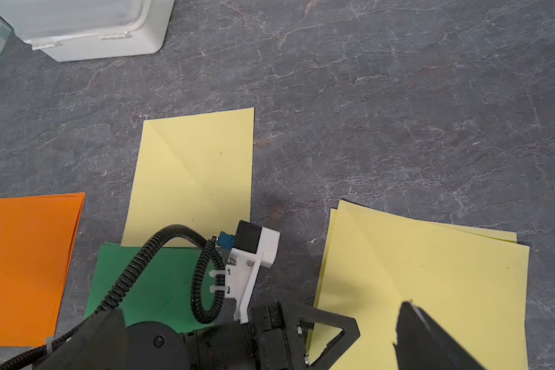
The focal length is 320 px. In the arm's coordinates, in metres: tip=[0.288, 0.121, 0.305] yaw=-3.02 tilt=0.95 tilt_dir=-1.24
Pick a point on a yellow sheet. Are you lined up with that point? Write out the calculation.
Yellow sheet: pixel (193, 169)
Going straight down, the gripper lands at: (322, 329)
Error right in the image ≈ -0.177 m
Error up in the image ≈ 0.195 m
Image right, in the arm's axes = (cos(yaw), sin(yaw)) = (cos(-3.02), sin(-3.02)) = (-0.993, -0.121)
Image up, in the arm's axes = (-sin(yaw), cos(yaw)) = (0.121, -0.993)
Move = error right × image right + error up × image up = -0.177 × (-0.993, -0.121) + 0.195 × (0.121, -0.993) = (0.199, -0.172) m
Goal = tip + move = (0.288, 0.121) + (0.199, -0.172) = (0.487, -0.051) m
Distance to move = √(0.199² + (-0.172)²) = 0.263 m
Lined up (within 0.02 m)? 0.263 ≥ 0.02, so no
